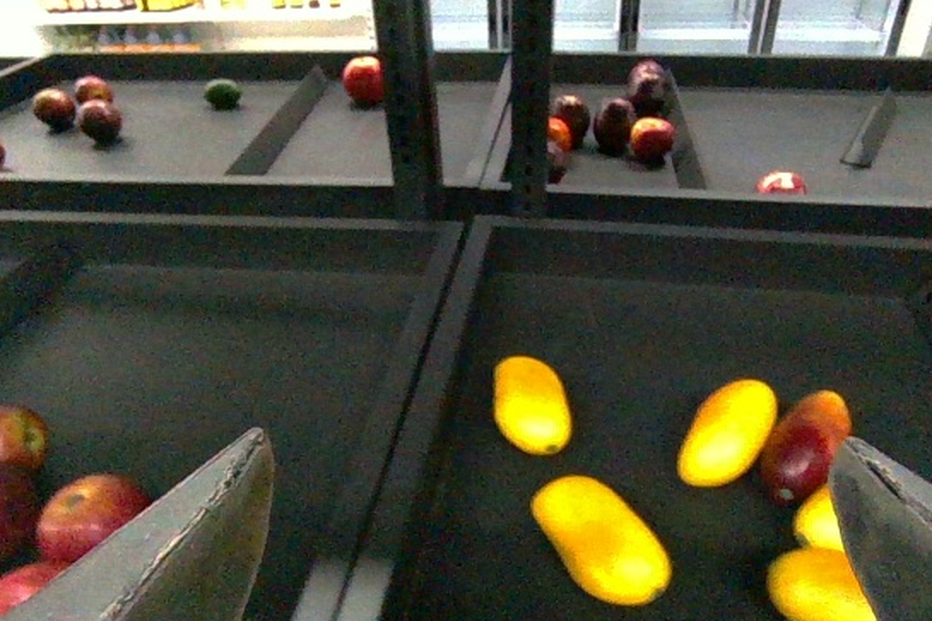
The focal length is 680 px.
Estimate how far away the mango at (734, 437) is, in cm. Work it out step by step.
Physical span ≈ 5.8 cm
Edges: (695, 418), (759, 450)
Span in the image = √((759 − 695)² + (450 − 418)²) = 72 px
Depth = focal length × physical span ÷ span in the image = 680 × 5.8 ÷ 72 = 54.8 cm
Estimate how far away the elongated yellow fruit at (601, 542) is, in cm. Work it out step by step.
Physical span ≈ 11.0 cm
Edges: (550, 485), (653, 599)
Span in the image = √((653 − 550)² + (599 − 485)²) = 154 px
Depth = focal length × physical span ÷ span in the image = 680 × 11.0 ÷ 154 = 48.6 cm
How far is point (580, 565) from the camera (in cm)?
48.8
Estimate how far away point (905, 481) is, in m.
0.09
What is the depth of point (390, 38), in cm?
74.4
